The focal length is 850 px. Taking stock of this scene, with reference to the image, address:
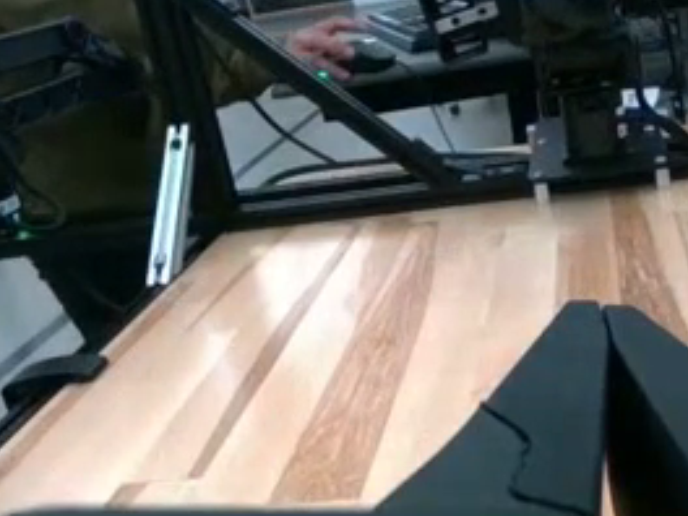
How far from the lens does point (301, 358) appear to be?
0.562 m

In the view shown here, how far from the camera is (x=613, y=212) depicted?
2.199 ft

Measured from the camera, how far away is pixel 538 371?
0.081 meters

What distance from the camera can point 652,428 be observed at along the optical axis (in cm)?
7.2

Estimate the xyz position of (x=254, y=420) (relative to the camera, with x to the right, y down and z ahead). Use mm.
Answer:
(-47, 90, 503)

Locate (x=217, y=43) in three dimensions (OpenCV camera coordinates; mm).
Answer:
(-115, -204, 826)

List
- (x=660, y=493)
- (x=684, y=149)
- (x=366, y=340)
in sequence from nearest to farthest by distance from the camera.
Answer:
(x=660, y=493) → (x=366, y=340) → (x=684, y=149)

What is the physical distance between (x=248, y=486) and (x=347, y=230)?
0.356m

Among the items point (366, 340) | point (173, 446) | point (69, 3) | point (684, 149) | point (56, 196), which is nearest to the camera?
point (173, 446)

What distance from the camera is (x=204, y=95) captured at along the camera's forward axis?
796 mm

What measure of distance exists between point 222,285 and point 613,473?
63.7 cm

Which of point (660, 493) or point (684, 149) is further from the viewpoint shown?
point (684, 149)

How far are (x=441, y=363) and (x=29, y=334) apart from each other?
8.579ft

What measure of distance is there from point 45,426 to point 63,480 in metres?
0.071

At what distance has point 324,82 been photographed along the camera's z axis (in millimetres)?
768

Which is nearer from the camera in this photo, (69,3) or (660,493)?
(660,493)

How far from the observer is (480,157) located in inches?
32.43

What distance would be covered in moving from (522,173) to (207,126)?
29.1 centimetres

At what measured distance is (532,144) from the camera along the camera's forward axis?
80.2cm

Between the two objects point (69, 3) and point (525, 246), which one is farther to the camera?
point (69, 3)

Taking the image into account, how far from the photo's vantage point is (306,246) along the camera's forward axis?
756mm

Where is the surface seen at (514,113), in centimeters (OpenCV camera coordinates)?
(24.7, -21.0, 119.6)

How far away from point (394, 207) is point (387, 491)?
40.9cm
